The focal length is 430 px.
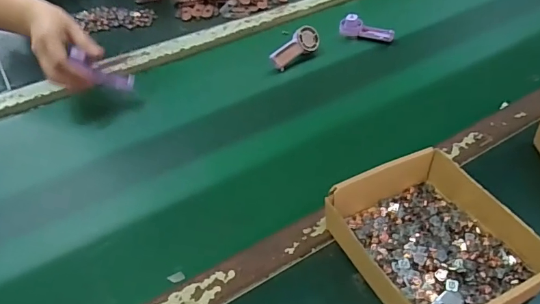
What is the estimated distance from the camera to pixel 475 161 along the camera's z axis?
49.9 centimetres

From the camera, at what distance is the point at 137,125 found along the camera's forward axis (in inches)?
25.00

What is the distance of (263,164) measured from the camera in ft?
1.796

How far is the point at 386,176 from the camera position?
436mm

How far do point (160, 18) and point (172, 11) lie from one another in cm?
3.3

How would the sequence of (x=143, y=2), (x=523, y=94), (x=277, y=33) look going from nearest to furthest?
1. (x=523, y=94)
2. (x=277, y=33)
3. (x=143, y=2)

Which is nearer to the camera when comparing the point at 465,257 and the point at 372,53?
the point at 465,257

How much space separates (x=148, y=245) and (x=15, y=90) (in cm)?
36.4

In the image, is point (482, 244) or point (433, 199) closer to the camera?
point (482, 244)

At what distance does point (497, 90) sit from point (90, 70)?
564 mm

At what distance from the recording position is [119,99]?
633 mm

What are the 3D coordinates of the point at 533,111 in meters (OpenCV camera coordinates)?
(0.350, -0.053, 0.554)

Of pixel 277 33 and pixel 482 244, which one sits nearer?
pixel 482 244

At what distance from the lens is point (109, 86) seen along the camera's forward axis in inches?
24.71

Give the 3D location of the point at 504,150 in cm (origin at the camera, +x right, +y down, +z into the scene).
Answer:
(28.7, -0.1, 50.9)

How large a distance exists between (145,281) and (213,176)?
0.143 metres

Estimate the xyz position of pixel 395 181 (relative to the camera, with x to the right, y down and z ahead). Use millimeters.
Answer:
(134, 32, 449)

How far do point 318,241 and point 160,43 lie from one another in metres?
0.497

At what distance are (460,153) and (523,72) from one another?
0.720 ft

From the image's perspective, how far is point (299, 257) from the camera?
42.0 cm

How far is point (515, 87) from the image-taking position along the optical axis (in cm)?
60.0

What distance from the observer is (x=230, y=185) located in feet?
1.759

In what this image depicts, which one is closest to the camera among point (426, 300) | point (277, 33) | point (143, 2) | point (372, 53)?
point (426, 300)
